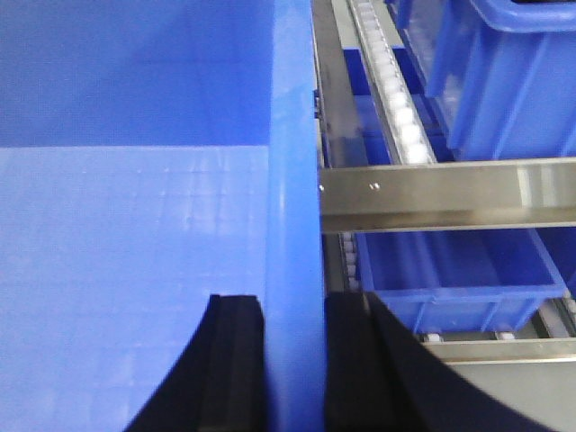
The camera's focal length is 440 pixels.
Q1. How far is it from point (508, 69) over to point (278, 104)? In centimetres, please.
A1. 32.9 centimetres

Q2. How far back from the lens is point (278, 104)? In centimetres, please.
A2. 13.2 centimetres

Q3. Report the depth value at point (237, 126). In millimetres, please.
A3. 321 millimetres

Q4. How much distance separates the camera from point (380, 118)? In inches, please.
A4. 22.1 inches

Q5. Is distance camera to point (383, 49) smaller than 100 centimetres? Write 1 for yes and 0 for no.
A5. 1

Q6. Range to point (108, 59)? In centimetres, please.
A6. 26.2 centimetres

